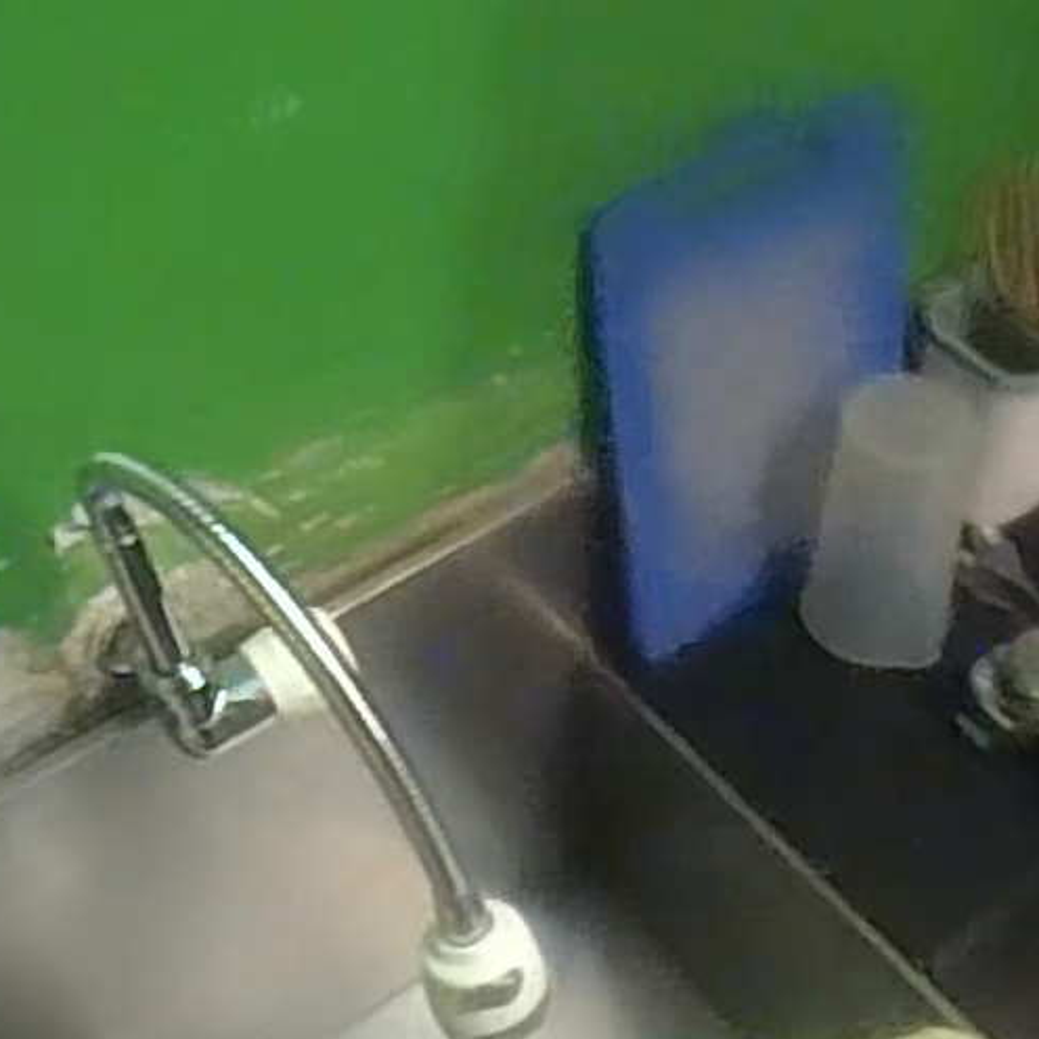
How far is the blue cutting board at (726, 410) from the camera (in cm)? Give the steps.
Edges: (725, 125), (754, 604)
Actual size ~ 27.8 cm
Apparent size = sqrt((754 - 725)**2 + (604 - 125)**2) = 480 px
Focal length ~ 1450 px
Depth = focal length * actual size / apparent size = 1450 * 27.8 / 480 = 84.0 cm
